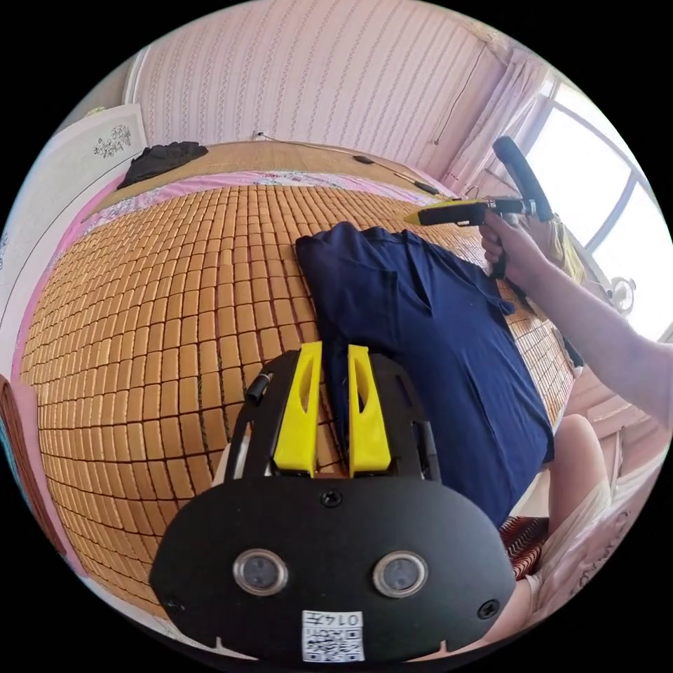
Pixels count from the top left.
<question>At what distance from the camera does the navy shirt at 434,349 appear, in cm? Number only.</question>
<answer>28.2</answer>
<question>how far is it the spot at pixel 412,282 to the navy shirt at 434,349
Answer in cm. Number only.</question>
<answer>14.7</answer>
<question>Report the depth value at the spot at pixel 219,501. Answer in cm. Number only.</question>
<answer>4.0</answer>
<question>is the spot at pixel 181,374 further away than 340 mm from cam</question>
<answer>No.</answer>
